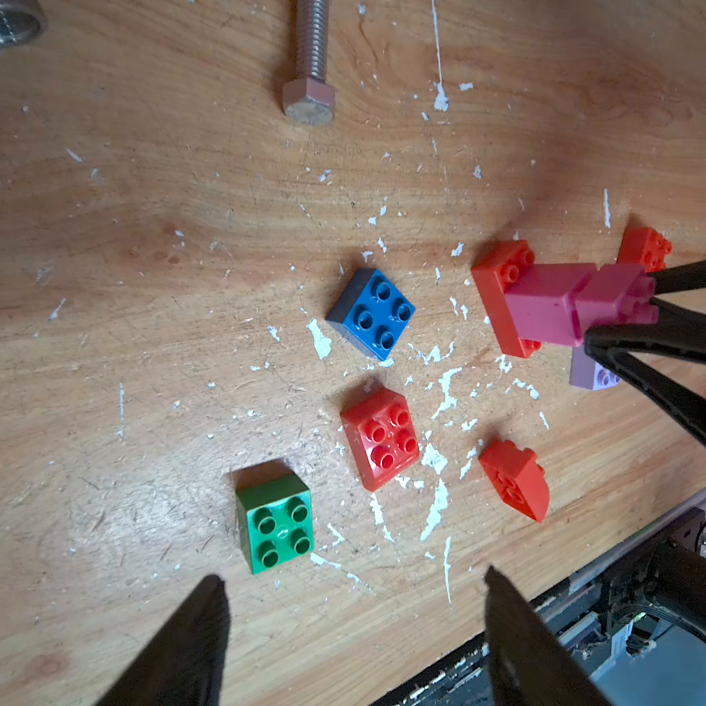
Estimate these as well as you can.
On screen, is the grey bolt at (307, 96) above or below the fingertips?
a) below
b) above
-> b
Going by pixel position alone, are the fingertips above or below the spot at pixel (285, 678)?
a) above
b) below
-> a
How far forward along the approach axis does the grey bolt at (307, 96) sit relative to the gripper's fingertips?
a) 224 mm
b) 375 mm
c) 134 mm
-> c
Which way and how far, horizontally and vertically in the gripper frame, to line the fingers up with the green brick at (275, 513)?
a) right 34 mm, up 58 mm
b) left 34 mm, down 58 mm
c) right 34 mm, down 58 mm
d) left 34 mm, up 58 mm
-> b
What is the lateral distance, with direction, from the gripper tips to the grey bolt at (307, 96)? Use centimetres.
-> left 1.7 cm
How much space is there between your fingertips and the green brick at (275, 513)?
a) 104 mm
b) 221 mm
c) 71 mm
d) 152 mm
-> a
